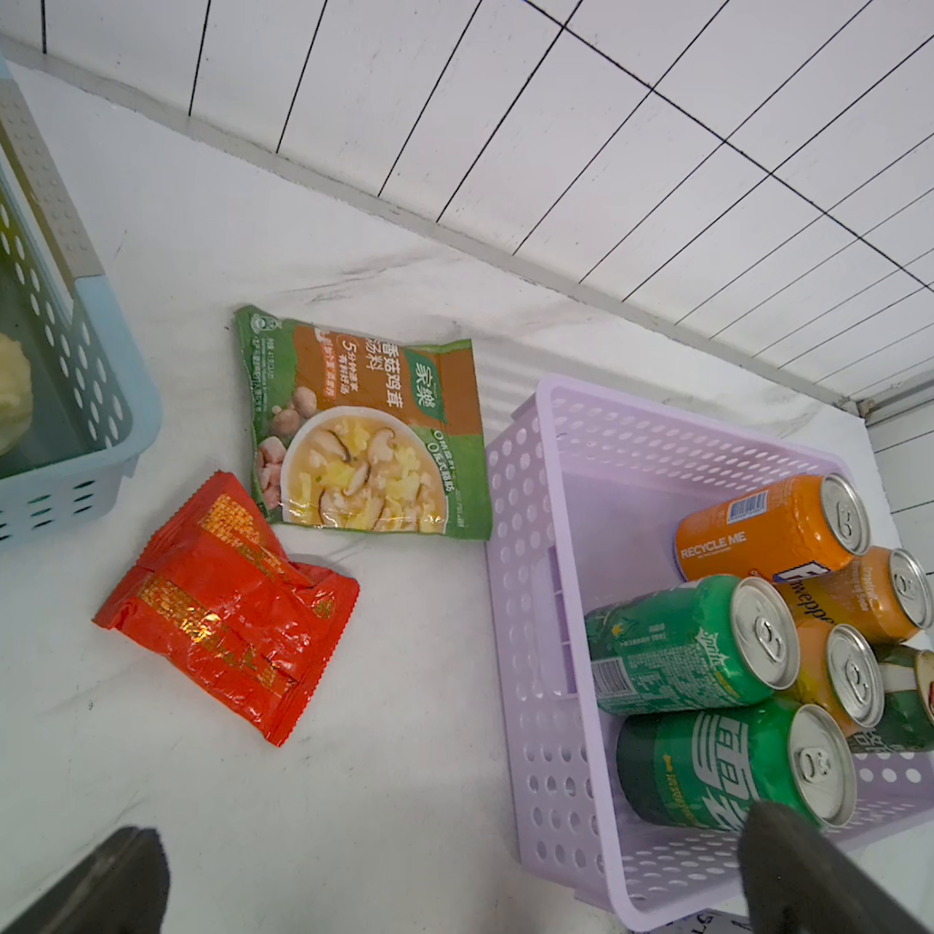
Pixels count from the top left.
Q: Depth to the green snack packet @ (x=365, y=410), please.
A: It's about 33.6 centimeters away.
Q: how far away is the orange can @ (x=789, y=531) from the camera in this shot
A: About 37.6 centimeters from the camera.
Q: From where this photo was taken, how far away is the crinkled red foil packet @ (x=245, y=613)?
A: Its depth is about 26.2 centimeters.
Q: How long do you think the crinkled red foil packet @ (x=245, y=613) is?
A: 9.7 centimeters or so.
